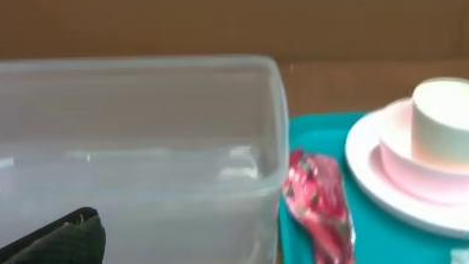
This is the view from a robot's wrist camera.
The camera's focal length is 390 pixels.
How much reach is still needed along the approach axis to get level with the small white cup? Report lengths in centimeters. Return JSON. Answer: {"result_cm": 20.6}
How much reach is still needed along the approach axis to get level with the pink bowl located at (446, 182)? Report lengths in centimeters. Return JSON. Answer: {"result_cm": 17.6}
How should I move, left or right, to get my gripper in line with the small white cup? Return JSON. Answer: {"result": "right"}
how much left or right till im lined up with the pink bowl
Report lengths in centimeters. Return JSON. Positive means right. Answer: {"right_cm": 12.6}
